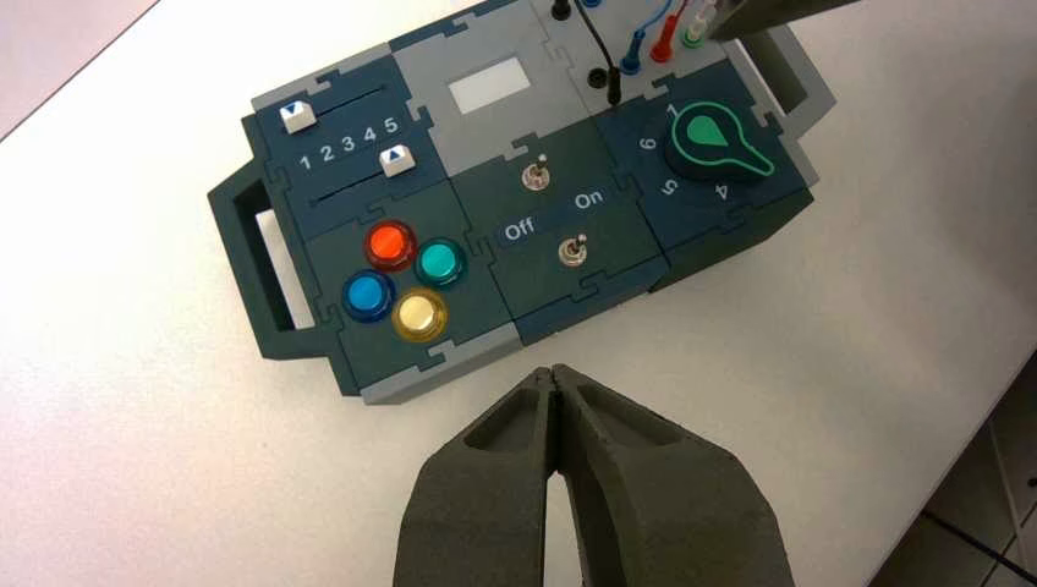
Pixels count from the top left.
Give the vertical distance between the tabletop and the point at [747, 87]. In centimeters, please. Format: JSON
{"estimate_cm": 8.8}
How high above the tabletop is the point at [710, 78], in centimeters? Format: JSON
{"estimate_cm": 8.7}
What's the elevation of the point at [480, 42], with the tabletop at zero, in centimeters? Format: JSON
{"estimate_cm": 8.6}
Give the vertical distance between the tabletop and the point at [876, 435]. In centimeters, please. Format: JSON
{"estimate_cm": 0.0}
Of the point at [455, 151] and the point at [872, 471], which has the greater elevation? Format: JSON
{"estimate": "point at [455, 151]"}
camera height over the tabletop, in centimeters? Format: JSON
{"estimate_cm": 40.2}
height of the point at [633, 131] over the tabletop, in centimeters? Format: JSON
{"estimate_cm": 8.7}
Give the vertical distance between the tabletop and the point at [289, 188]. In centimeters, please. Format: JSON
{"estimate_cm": 8.7}
